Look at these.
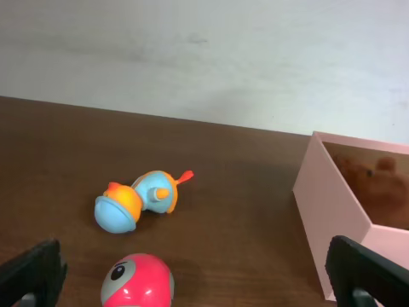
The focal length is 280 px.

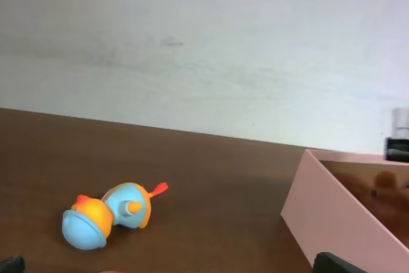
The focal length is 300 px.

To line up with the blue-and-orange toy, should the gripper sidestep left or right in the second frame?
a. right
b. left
b
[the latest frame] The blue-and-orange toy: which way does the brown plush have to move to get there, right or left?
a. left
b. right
a
